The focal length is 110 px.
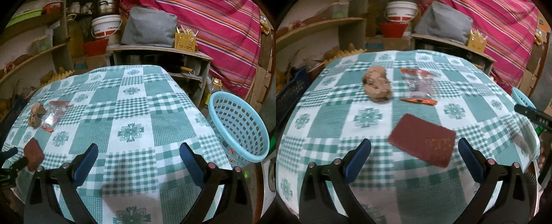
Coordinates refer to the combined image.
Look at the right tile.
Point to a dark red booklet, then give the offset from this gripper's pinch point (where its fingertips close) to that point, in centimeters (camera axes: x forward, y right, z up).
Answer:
(422, 139), offset (0.4, 1.2, -0.4)

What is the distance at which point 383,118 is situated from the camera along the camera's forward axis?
6.55 inches

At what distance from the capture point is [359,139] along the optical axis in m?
0.13

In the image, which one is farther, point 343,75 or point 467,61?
point 467,61

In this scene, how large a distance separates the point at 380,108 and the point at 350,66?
24.5 cm

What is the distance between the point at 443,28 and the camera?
2.237 feet

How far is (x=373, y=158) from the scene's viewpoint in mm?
116

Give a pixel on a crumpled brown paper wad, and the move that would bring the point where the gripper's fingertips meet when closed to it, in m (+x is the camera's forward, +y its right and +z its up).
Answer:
[378, 83], offset (0.046, -0.063, 0.080)

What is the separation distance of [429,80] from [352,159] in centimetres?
25.2

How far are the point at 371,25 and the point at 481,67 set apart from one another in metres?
0.97

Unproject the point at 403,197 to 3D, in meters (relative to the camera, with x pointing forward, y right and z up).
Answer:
(0.087, -0.011, -0.096)

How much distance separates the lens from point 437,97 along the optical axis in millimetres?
223

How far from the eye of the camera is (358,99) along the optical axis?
7.47 inches

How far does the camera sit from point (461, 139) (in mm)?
105

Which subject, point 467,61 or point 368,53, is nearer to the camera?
point 368,53

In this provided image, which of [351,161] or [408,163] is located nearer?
[351,161]

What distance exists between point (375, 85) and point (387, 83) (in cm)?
2.2

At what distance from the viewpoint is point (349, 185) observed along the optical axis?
0.273ft

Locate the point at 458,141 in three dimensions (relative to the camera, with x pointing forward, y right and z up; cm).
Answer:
(14.9, 6.8, -4.8)

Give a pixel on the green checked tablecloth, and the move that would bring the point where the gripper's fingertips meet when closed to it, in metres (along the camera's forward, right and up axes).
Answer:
(328, 121), offset (0.012, -0.152, 0.015)
